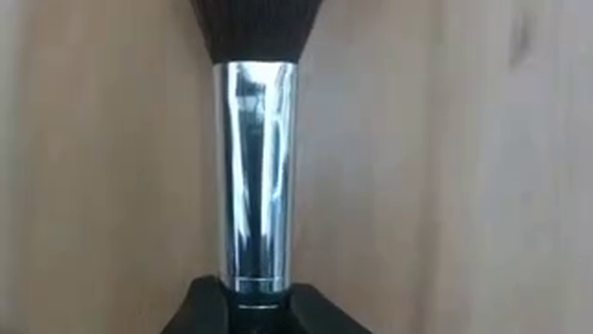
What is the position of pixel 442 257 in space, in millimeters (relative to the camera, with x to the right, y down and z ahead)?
(27, 17, 117)

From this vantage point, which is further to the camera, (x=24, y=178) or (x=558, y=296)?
(x=558, y=296)

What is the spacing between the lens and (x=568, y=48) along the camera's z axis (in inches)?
4.80

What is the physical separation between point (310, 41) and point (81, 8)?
4.1cm

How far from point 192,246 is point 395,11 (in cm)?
5.6

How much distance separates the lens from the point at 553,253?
0.401 ft

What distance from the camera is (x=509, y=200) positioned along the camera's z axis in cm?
12.0

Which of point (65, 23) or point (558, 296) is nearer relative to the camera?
point (65, 23)

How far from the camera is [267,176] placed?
0.322 feet

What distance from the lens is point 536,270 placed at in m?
0.121

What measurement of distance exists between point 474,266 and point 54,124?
82mm

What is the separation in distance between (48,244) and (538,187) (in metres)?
0.092

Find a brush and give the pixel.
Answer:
(255, 144)

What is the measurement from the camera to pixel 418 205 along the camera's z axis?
0.382 feet

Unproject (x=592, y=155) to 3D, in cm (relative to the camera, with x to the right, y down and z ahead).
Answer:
(5.5, -0.2, 12.3)

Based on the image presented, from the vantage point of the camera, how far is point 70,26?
0.102 meters

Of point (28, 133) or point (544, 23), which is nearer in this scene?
point (28, 133)

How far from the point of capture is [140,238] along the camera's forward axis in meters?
0.105
